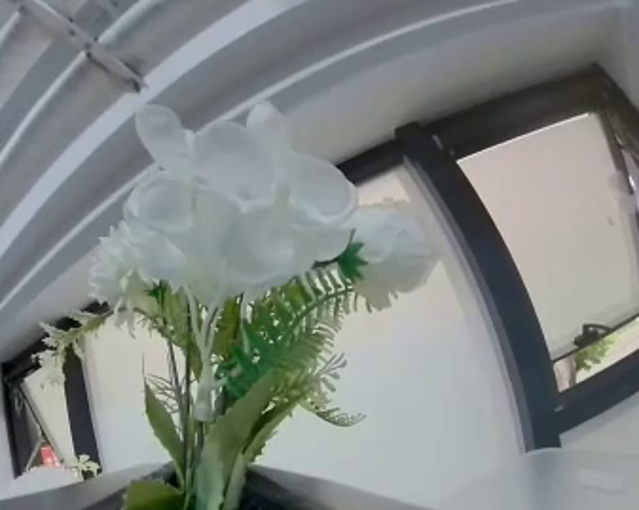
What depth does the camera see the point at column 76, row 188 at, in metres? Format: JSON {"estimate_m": 0.752}
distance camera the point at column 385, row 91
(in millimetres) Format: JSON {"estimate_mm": 775}
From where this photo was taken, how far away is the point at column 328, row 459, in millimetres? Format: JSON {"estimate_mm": 753}
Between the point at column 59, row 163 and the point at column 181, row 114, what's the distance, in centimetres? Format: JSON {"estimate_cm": 42.0}
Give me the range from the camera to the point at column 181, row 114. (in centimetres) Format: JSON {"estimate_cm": 77.5}
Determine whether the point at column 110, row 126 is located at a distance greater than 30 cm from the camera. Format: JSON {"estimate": true}
